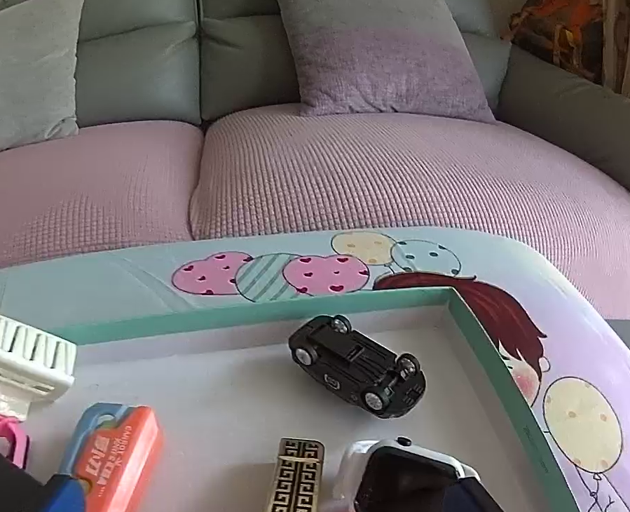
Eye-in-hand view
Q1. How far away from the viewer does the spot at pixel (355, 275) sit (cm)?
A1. 32.0 cm

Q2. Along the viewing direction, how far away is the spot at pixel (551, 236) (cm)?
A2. 49.1 cm

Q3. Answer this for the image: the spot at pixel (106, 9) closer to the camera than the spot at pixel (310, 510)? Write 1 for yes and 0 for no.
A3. 0

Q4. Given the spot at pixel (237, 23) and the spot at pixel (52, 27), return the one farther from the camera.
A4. The spot at pixel (237, 23)

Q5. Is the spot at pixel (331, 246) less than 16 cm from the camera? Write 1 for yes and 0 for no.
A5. 0

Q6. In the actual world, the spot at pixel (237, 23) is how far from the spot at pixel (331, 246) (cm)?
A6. 73.0 cm

